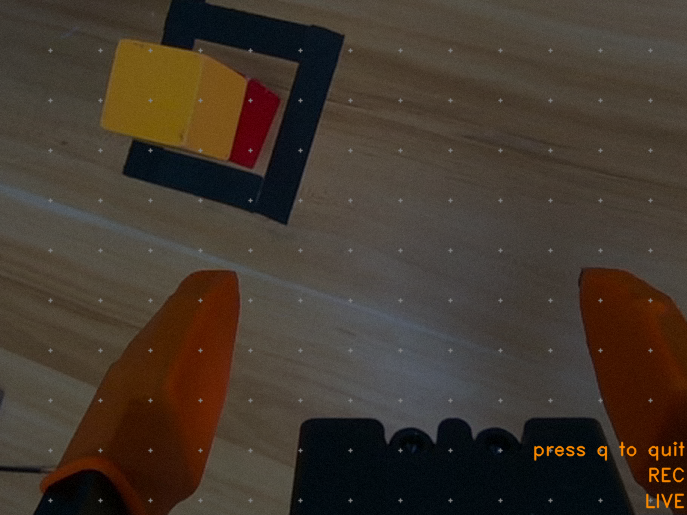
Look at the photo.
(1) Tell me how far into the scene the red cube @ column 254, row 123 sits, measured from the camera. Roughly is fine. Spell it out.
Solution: twenty-nine centimetres
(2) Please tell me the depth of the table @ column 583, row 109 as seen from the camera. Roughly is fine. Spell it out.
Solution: twenty-seven centimetres
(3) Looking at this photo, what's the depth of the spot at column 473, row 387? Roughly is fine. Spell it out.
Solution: twenty-nine centimetres
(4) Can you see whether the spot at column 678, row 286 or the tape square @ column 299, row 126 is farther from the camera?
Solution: the tape square @ column 299, row 126
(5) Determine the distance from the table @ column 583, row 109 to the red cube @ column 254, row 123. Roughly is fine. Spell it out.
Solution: sixteen centimetres
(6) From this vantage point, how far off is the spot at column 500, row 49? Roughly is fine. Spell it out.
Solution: twenty-eight centimetres
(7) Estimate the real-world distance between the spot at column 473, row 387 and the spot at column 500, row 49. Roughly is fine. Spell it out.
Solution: seventeen centimetres
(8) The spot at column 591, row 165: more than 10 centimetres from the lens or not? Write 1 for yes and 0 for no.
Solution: 1
